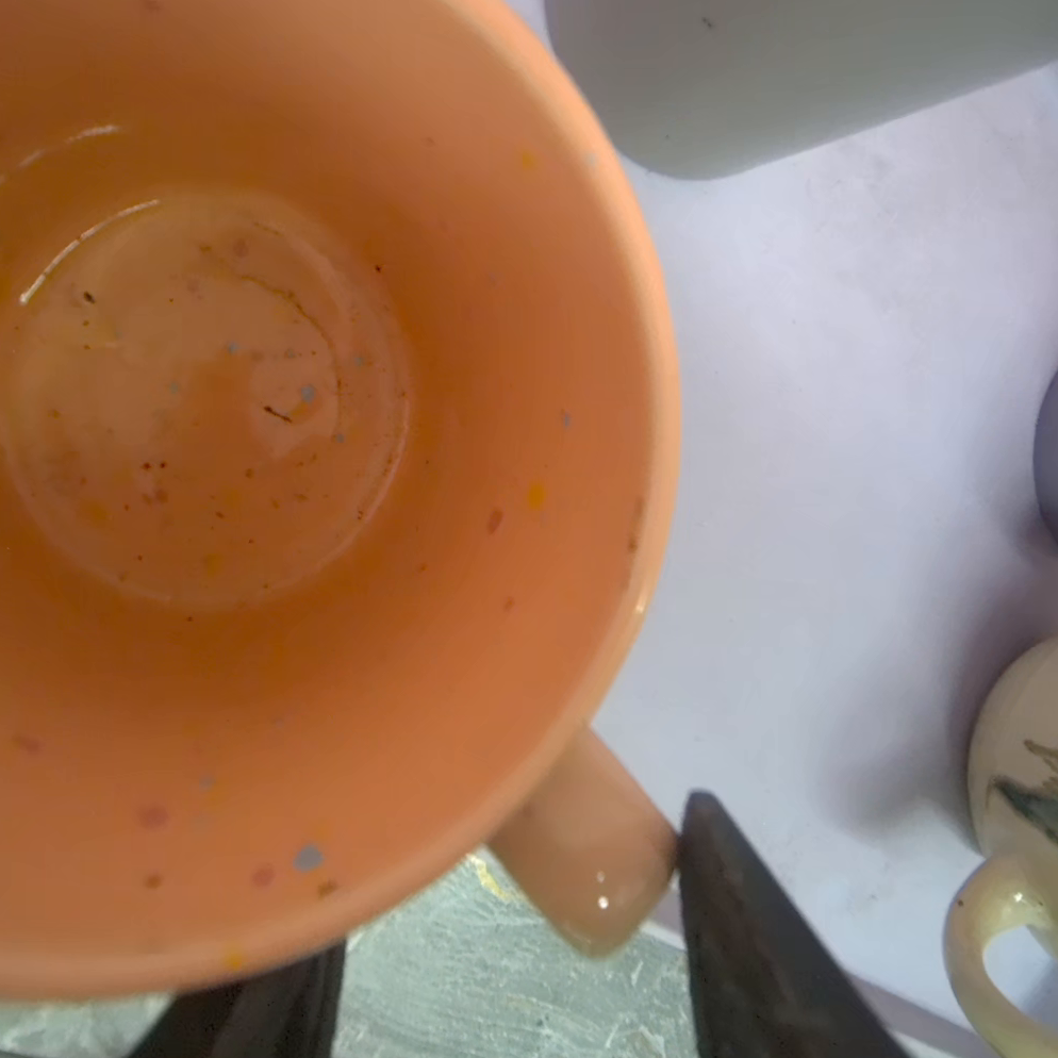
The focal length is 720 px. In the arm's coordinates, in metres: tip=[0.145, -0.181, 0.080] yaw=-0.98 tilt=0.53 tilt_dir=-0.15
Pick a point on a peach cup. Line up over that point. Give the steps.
Peach cup: at (55, 403)
Spot straight below the gripper: (508, 837)
Error right in the picture ~ -0.059 m
Error up in the picture ~ 0.052 m
Picture right, in the arm's axes = (cos(yaw), sin(yaw)) = (cos(-0.98), sin(-0.98)) = (0.557, -0.830)
Picture up, in the arm's axes = (-sin(yaw), cos(yaw)) = (0.830, 0.557)
Move = error right * picture right + error up * picture up = -0.059 * (0.557, -0.830) + 0.052 * (0.830, 0.557) = (0.010, 0.078) m
Target = tip + move = (0.145, -0.181) + (0.010, 0.078) = (0.155, -0.103) m
Distance to move = sqrt(0.010**2 + 0.078**2) = 0.079 m
Already lined up (within 0.02 m)? 0.079 >= 0.02, so no
